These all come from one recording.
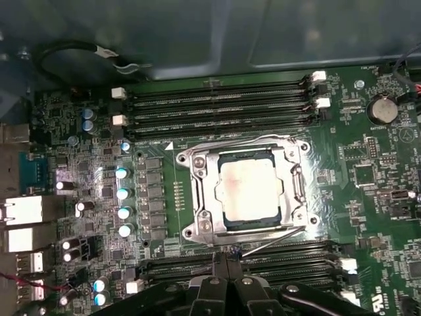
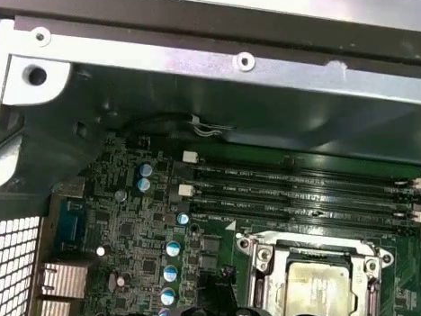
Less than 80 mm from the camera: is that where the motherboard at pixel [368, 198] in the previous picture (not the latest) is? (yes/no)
No.

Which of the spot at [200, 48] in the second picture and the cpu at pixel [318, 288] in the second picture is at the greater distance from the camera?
the cpu at pixel [318, 288] in the second picture

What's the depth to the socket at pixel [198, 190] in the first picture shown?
I'd say 194 mm.

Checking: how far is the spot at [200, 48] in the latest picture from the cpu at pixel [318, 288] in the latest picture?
~188 mm

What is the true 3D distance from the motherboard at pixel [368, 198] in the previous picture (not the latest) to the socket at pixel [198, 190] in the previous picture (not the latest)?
About 132 mm.

